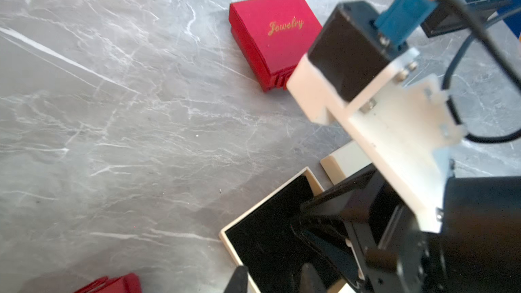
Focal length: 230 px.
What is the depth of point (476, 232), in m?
0.089
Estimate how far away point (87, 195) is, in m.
0.176
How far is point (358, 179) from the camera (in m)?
0.145
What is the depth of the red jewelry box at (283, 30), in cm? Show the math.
True span ≈ 8.7 cm
Edge pixels: (243, 53), (313, 14)
Span in the image = √((313 - 243)² + (53 - 14)²) = 80 px
Depth = focal length × true span / span in the image = 230 × 8.7 / 80 = 25.0 cm
